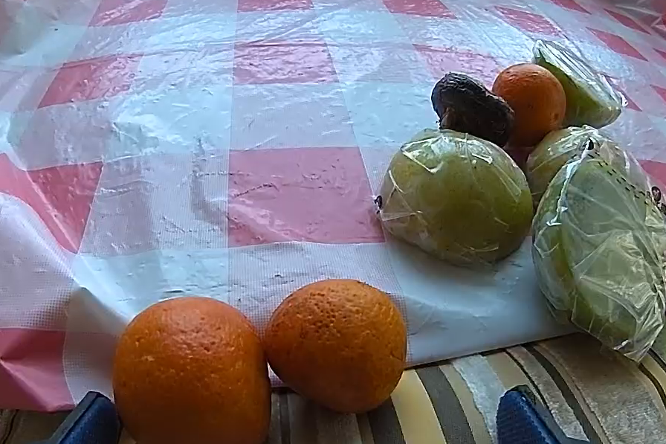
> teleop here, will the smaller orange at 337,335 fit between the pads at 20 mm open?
nope
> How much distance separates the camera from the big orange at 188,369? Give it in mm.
95
